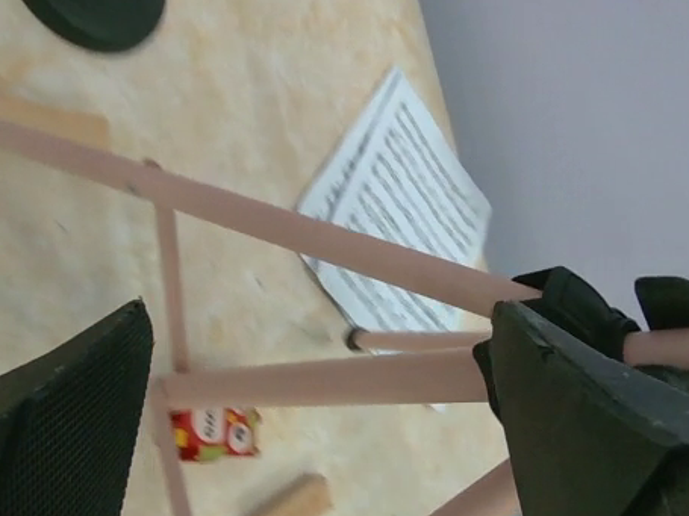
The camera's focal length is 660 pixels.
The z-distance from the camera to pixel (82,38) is 391 mm.
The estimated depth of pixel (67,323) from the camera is 360 mm.
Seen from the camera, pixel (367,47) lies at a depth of 668 mm.
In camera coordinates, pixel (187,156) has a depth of 452 mm.
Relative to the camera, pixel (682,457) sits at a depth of 73 mm.
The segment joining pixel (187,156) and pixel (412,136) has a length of 315 mm.
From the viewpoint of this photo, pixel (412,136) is 701 mm away.
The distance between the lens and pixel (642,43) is 705 mm.
